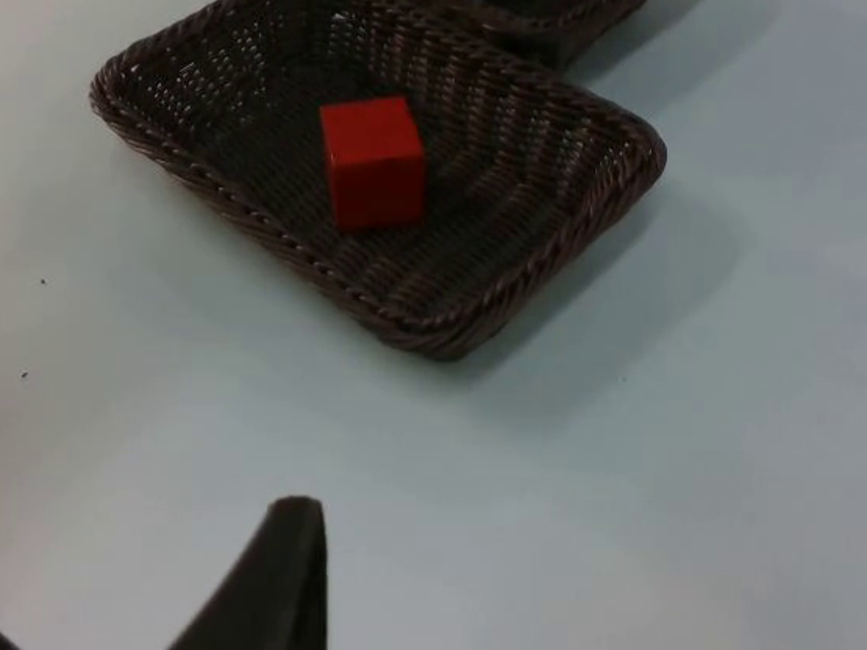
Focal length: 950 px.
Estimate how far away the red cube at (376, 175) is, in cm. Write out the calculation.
Real span ≈ 6.9 cm
Endpoints: (367, 100), (383, 225)
Apparent span = √((383 − 367)² + (225 − 100)²) = 126 px
Distance = focal length × real span ÷ apparent span = 950 × 6.9 ÷ 126 = 52.0 cm
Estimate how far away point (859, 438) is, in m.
0.440
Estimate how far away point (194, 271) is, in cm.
53.2
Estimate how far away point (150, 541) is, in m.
0.423
